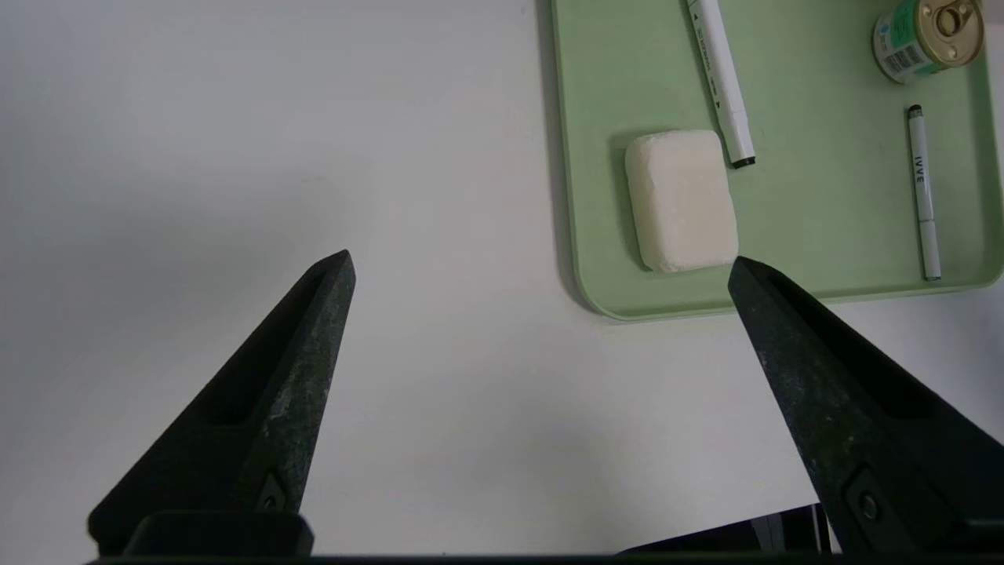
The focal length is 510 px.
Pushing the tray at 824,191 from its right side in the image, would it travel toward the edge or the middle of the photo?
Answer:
the middle
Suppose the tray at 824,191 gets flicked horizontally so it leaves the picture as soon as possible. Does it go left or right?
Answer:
right
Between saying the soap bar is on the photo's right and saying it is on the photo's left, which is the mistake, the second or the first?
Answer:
the second
